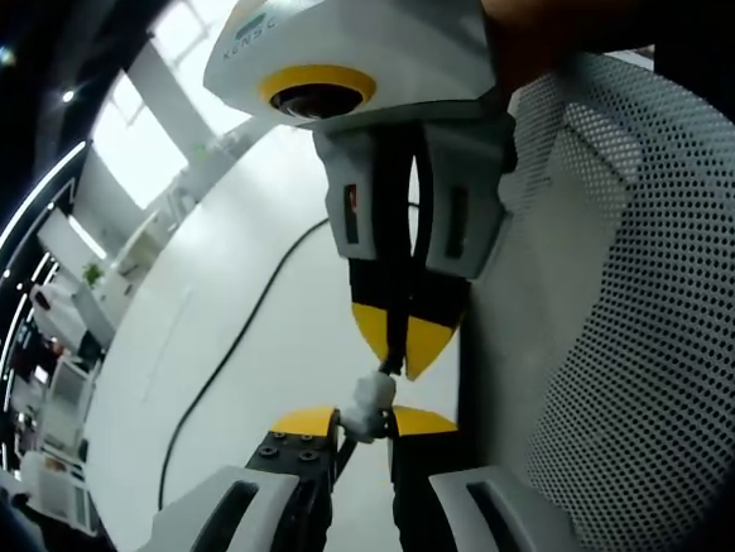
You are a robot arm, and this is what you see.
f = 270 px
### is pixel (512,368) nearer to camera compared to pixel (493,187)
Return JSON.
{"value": false}

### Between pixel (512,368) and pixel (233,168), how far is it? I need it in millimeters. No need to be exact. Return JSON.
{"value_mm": 1606}

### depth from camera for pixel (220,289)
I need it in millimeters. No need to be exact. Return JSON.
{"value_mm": 466}

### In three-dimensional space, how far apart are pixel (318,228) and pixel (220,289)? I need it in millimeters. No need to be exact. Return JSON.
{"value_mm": 231}

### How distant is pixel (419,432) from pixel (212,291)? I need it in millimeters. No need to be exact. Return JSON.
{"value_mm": 519}

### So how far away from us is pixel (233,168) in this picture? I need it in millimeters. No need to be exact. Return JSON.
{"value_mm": 1322}

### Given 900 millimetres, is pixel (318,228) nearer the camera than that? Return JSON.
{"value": true}

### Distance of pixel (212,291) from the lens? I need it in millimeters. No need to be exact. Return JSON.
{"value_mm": 478}

